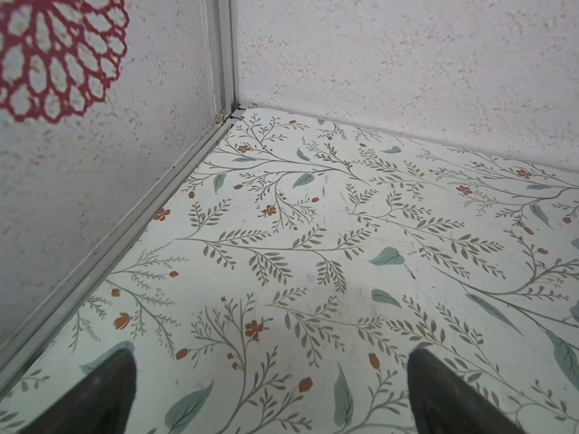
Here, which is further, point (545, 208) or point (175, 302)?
point (545, 208)

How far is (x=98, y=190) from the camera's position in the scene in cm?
27.3

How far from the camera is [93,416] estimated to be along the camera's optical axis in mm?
72

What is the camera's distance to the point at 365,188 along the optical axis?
0.297 meters

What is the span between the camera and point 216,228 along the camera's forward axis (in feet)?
0.832

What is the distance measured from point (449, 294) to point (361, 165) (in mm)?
154

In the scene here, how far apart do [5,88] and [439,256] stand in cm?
35.5

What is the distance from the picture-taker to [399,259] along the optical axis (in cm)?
24.2

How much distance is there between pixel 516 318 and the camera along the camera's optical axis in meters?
0.214

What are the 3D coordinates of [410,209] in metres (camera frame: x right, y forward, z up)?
(0.118, 0.280, 0.008)

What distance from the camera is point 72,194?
25.2 cm

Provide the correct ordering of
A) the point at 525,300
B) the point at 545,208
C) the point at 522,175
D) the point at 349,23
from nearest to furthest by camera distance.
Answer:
the point at 525,300 < the point at 545,208 < the point at 522,175 < the point at 349,23

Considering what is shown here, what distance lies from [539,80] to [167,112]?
0.446 m

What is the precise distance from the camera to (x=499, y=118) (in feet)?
1.207

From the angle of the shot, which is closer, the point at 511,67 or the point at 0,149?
the point at 0,149

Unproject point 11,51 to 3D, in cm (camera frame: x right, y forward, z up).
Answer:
(-19.7, 18.3, 11.0)

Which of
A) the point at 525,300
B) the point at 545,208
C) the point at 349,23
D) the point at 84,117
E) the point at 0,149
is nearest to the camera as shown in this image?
the point at 0,149

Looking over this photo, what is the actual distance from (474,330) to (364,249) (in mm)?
91

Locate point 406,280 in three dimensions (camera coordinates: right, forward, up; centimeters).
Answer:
(9.2, 22.9, -4.7)

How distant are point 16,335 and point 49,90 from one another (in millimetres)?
178

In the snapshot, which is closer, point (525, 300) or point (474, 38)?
point (525, 300)

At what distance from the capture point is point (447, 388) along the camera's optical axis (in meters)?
0.078

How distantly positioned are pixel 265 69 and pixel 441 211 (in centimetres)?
30.9
